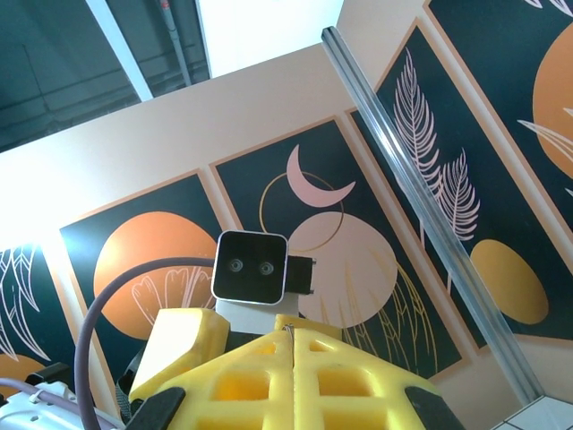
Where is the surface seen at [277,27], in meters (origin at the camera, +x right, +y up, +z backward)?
(-0.032, 0.661, -1.216)

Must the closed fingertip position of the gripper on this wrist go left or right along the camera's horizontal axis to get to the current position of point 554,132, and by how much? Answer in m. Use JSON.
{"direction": "right", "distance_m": 0.367}

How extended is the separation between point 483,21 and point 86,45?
112.93 inches

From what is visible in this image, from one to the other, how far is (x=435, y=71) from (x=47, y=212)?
81.8 cm

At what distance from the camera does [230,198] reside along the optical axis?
78.4 cm

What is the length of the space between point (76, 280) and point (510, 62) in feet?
2.79

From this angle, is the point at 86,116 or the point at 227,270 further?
the point at 86,116

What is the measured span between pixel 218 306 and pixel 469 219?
657mm

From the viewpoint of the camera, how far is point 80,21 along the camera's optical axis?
7.876ft

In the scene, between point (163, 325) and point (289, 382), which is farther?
point (163, 325)

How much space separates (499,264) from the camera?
0.69 meters

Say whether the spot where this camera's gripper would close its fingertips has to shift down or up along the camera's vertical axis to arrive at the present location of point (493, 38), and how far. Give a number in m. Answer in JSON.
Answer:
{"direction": "up", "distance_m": 0.297}

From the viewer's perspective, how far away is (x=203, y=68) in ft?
8.87

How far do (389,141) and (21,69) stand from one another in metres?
2.84

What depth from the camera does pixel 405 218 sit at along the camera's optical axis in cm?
81.4

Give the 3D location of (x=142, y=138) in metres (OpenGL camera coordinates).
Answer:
(-0.322, 0.180, -0.791)

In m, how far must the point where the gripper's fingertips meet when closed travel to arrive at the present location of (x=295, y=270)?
0.12

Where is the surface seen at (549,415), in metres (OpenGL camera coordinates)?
(0.469, -0.350, -0.626)

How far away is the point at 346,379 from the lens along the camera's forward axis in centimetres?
7.1

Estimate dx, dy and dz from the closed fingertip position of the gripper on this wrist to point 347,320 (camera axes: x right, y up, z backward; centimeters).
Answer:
(12.9, -18.1, -65.6)

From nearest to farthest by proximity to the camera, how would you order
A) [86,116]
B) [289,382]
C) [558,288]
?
[289,382], [558,288], [86,116]

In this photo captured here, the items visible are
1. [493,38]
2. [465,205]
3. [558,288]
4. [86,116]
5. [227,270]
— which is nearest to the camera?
[227,270]

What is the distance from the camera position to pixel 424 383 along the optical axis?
6.4 cm

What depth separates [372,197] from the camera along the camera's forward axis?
2.686 feet

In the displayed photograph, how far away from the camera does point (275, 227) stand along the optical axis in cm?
78.1

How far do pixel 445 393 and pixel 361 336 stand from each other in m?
0.21

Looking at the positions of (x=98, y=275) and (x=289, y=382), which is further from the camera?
(x=98, y=275)
